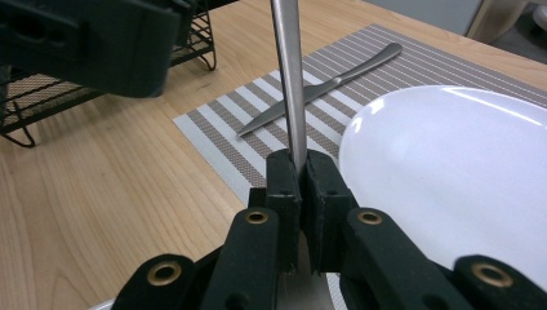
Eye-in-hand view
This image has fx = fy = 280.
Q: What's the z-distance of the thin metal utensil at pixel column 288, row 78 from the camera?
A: 8.4 centimeters
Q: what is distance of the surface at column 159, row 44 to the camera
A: 6.8 centimeters
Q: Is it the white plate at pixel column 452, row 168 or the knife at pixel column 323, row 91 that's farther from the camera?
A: the knife
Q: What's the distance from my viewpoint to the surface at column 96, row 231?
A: 19.2 centimeters
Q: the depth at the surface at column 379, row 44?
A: 34.2 centimeters
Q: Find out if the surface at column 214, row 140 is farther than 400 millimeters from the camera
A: no
